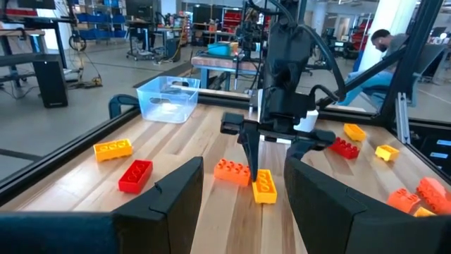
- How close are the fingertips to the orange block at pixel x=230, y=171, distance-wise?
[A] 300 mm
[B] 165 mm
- A
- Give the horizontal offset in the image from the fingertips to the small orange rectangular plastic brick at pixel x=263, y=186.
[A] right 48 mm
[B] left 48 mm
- A
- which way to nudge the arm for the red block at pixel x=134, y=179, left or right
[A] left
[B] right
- A
